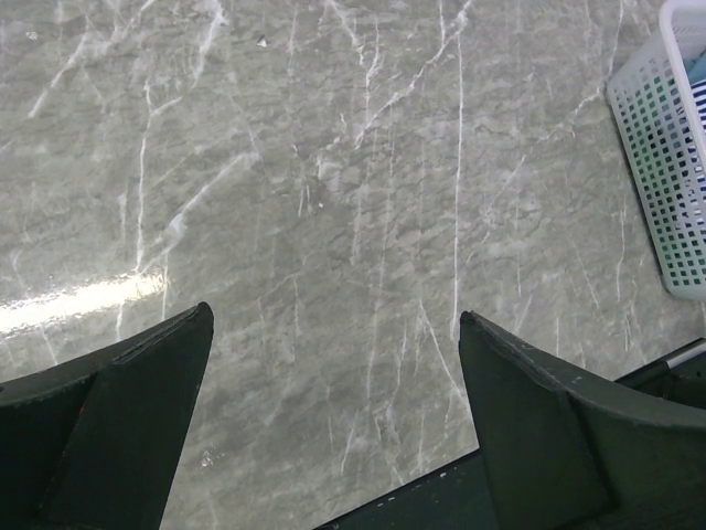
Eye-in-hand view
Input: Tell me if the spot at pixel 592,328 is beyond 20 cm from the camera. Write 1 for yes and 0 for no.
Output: 1
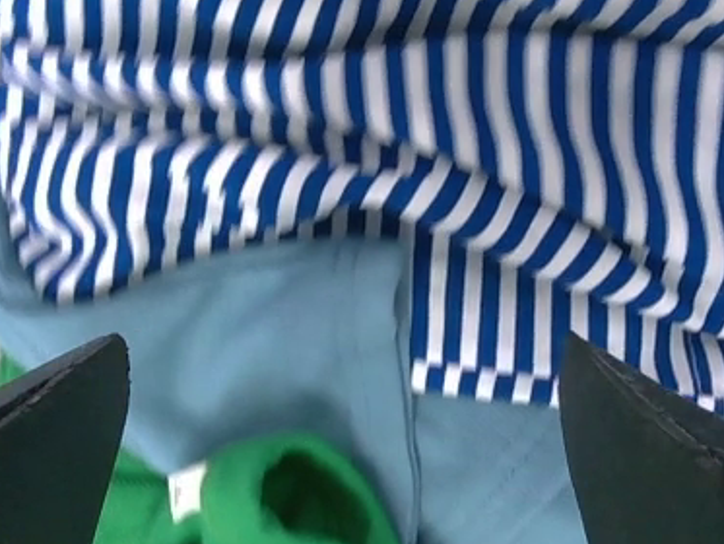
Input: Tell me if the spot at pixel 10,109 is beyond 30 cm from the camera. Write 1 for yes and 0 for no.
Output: 0
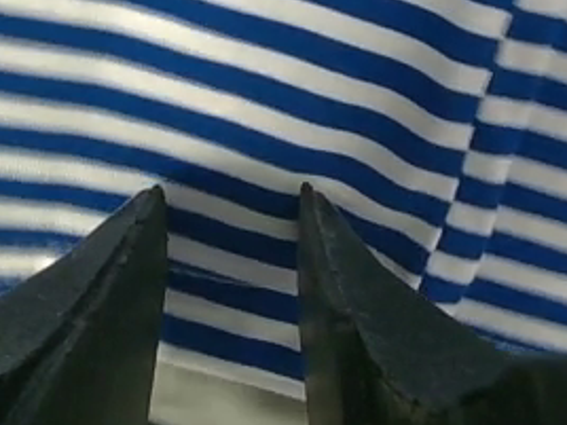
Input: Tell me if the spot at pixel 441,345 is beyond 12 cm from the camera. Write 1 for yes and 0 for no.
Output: 0
